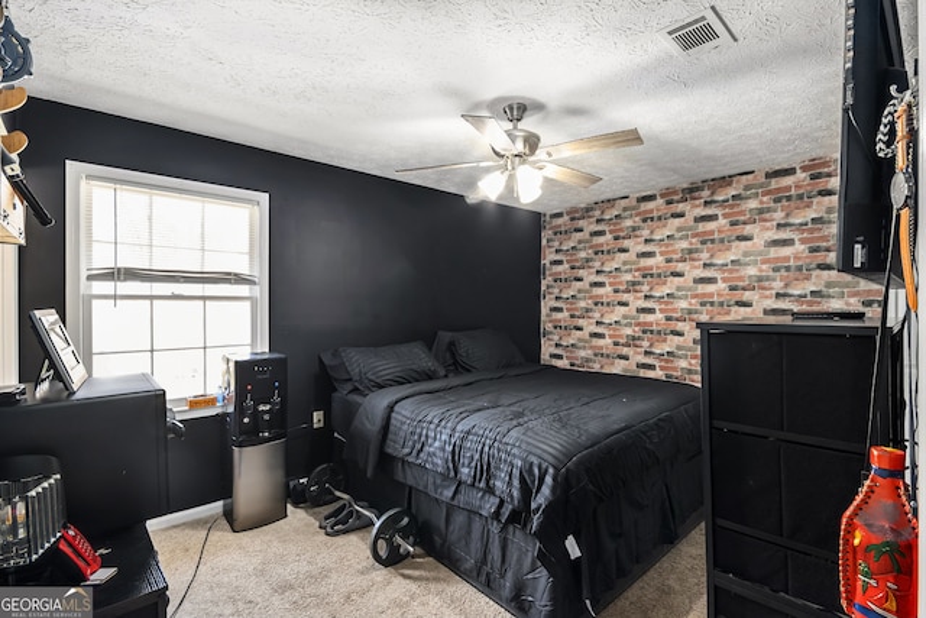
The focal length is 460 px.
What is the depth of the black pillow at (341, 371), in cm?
349.4
